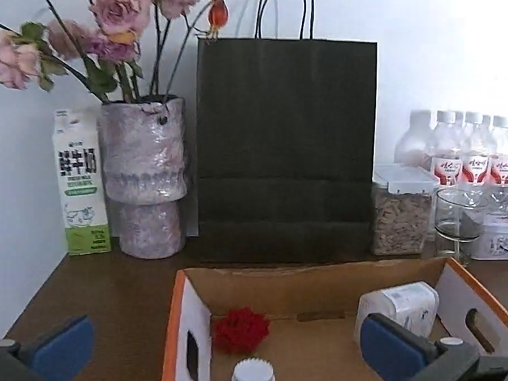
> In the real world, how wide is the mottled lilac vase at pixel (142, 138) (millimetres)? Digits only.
123
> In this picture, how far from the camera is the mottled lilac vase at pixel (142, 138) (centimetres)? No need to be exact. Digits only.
56
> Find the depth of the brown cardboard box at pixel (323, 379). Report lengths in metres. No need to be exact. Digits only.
0.38
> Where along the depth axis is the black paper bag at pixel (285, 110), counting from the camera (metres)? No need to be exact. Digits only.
0.56
